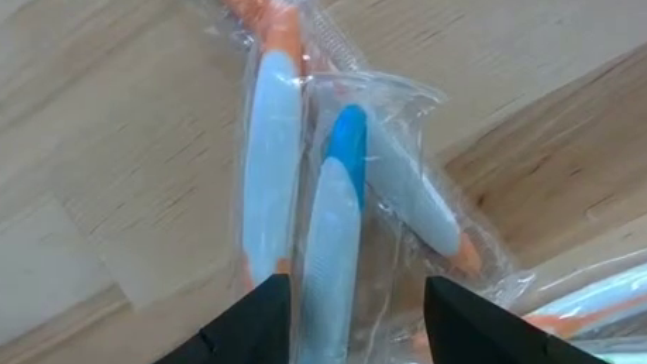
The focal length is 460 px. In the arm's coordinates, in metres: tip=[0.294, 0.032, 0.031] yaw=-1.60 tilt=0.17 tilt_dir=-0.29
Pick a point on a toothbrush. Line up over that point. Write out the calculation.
Toothbrush: at (334, 223)
Where the gripper would land: (353, 289)
Offset right in the image ≈ -0.006 m
Offset up in the image ≈ 0.018 m
Image right, in the arm's axes = (cos(yaw), sin(yaw)) = (cos(-1.60), sin(-1.60)) = (-0.029, -1.000)
Image up, in the arm's axes = (-sin(yaw), cos(yaw)) = (1.000, -0.029)
Move = offset right * image right + offset up * image up = -0.006 * (-0.029, -1.000) + 0.018 * (1.000, -0.029) = (0.018, 0.005) m
New position = tip + move = (0.294, 0.032) + (0.018, 0.005) = (0.312, 0.037) m
Length of the move = sqrt(0.018^2 + 0.005^2) = 0.019 m
Already lined up (within 0.02 m)? 0.019 < 0.02, so yes
